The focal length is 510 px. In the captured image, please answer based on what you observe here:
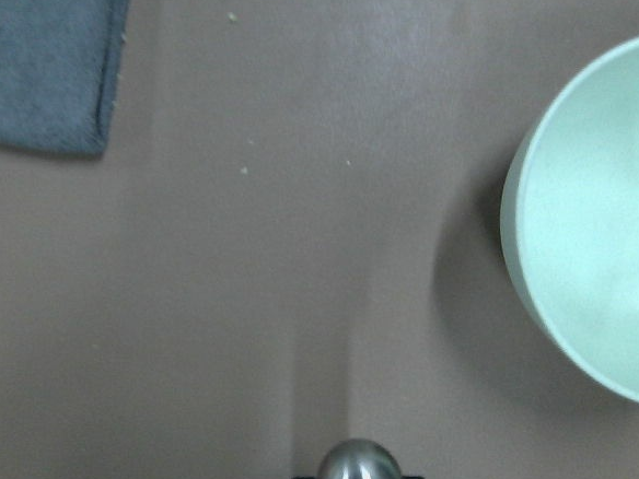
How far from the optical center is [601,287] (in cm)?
23.0

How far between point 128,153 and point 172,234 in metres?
0.041

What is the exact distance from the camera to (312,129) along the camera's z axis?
22.8 cm

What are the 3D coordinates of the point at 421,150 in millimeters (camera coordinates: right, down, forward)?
(47, -41, 231)

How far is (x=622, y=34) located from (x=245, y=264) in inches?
8.09

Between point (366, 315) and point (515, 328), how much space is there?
0.070 metres

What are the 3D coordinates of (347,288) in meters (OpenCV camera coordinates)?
(0.013, 0.022, 0.230)

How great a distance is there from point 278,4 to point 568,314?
18.5 cm

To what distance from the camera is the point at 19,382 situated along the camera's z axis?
8.70 inches

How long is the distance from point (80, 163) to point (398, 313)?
0.157 m

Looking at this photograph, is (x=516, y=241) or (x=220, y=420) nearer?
(x=516, y=241)

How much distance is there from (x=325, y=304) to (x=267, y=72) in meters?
0.108

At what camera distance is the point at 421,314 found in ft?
0.762

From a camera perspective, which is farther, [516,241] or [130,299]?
[130,299]

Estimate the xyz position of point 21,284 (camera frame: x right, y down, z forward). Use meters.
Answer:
(-0.131, 0.020, 0.220)

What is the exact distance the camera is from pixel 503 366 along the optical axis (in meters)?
0.235

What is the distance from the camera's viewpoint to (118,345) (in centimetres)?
22.4

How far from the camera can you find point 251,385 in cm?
22.8

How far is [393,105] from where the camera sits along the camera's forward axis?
230 mm

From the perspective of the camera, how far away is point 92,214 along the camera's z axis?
222 millimetres
